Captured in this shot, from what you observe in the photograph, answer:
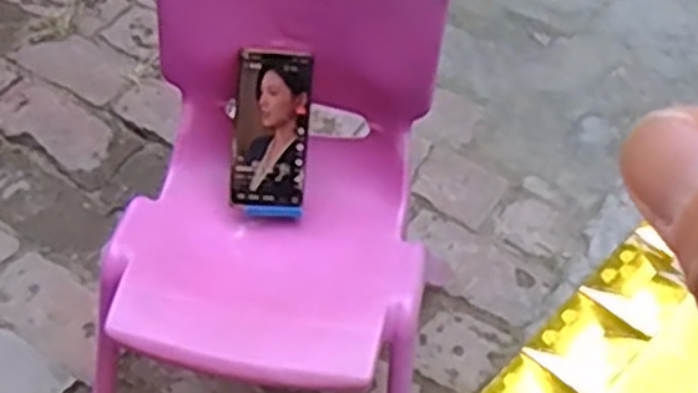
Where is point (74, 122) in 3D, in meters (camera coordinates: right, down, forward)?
(-0.411, -0.110, 1.287)

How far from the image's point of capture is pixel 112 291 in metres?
0.817

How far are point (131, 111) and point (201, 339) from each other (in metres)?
0.599

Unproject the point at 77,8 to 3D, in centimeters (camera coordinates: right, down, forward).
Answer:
(-45.5, -31.5, 144.6)

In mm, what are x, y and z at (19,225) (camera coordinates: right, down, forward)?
(-459, 40, 1192)

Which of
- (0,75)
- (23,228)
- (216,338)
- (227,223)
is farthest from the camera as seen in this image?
(0,75)

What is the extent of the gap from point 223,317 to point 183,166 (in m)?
0.182

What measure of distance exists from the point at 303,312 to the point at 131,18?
79.5 cm

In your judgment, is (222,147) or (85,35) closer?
(222,147)

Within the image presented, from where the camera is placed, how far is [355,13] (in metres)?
0.841

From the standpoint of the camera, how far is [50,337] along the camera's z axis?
1054 millimetres

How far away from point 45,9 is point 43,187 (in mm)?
382

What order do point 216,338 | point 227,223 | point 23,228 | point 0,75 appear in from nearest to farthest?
point 216,338 < point 227,223 < point 23,228 < point 0,75

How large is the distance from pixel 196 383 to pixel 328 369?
11.85 inches

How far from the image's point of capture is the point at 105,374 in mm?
935

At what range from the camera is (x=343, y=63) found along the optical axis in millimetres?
873

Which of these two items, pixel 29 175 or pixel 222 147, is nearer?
pixel 222 147

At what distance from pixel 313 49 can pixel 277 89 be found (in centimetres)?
5.3

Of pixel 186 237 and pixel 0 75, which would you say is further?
pixel 0 75

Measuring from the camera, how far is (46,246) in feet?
3.846

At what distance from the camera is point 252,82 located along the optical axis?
2.845ft

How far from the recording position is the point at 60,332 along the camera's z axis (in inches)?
41.69

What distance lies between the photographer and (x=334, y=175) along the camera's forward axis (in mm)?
902
